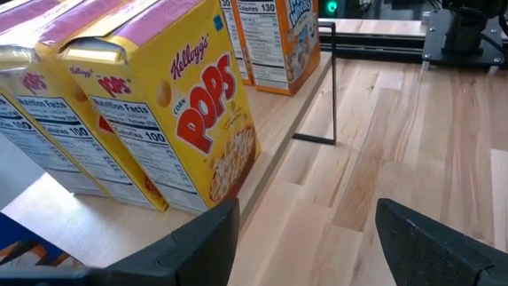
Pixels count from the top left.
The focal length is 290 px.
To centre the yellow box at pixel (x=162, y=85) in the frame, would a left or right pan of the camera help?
left

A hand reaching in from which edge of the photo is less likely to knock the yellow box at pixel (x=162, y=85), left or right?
right

